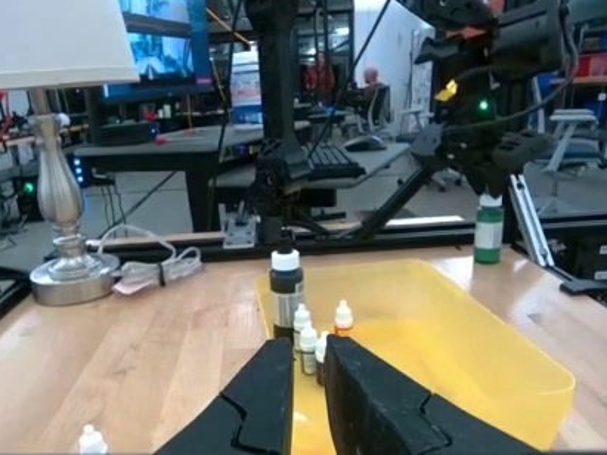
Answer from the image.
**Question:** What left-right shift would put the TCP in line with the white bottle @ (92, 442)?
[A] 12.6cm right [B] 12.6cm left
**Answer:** [B]

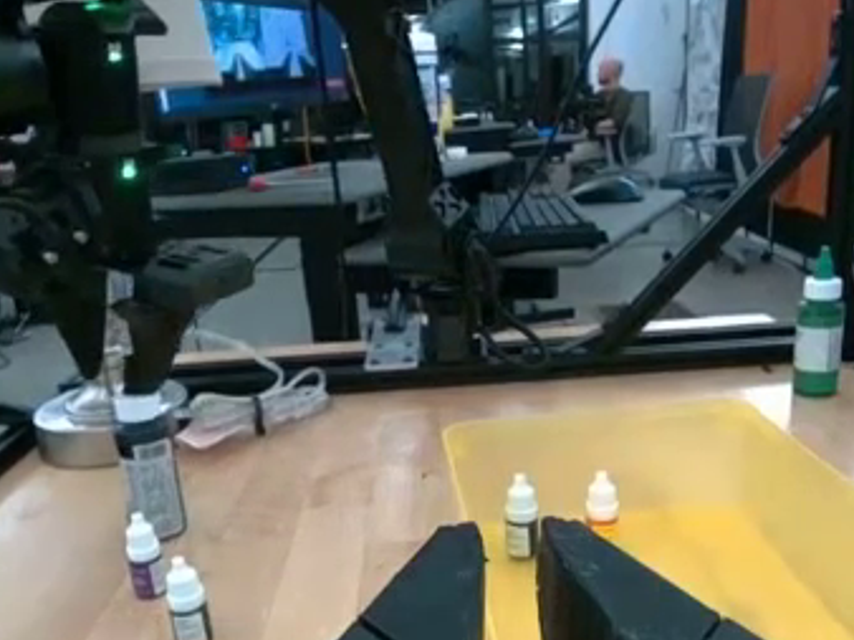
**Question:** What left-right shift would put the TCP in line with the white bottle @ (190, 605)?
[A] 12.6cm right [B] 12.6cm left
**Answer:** [B]

